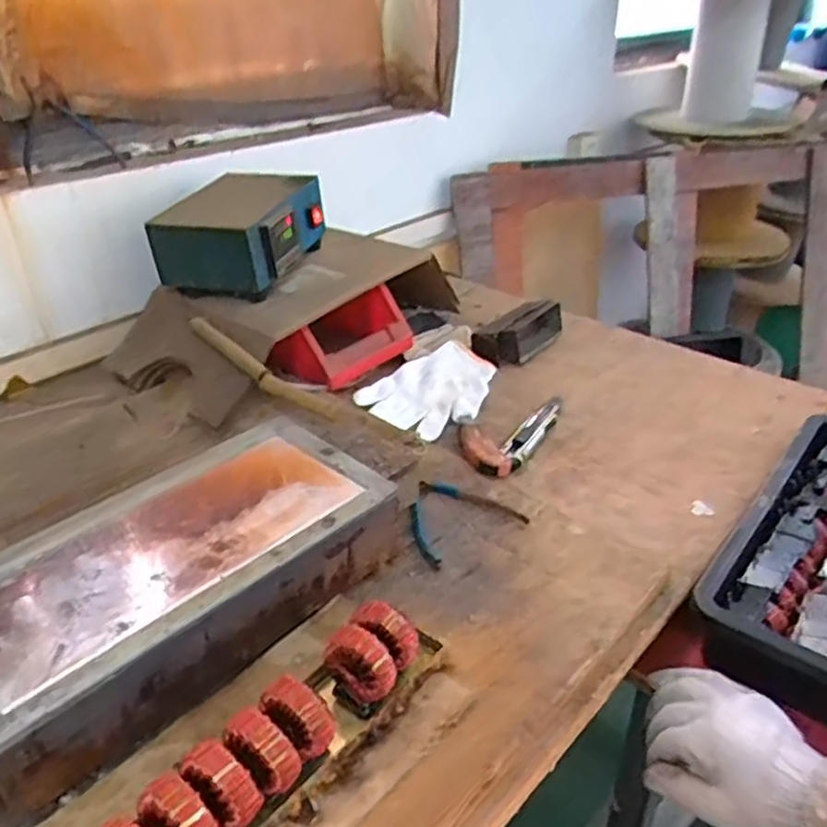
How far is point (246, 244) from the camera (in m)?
0.914
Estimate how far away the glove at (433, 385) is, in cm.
93.9
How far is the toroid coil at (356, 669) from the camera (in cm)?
50.7
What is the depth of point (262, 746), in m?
0.435
